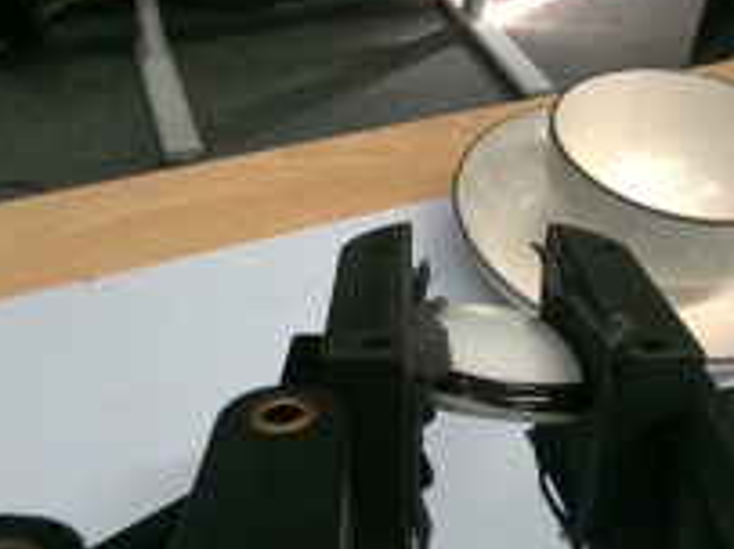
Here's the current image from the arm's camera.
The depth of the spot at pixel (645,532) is 8.3 cm.
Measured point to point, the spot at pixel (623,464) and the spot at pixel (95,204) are 38.9 cm apart.
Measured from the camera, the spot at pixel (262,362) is 32.3 cm away.
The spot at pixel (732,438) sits 6.8 cm from the camera.
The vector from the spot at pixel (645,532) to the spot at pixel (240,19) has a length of 197.4 cm.
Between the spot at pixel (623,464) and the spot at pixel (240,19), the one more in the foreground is the spot at pixel (623,464).
